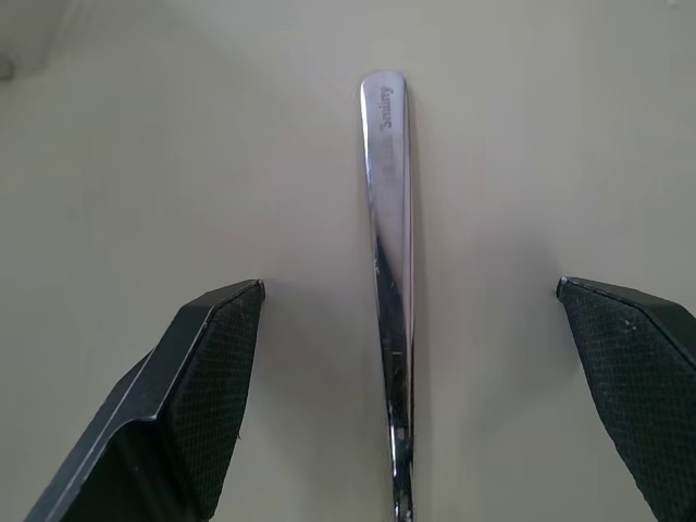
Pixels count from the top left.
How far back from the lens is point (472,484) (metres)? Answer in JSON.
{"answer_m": 0.096}

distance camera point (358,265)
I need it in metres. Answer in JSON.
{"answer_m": 0.107}

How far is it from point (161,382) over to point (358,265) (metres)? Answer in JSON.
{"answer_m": 0.057}

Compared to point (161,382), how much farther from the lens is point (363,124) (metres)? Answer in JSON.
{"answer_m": 0.054}

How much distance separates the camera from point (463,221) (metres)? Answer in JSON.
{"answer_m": 0.109}

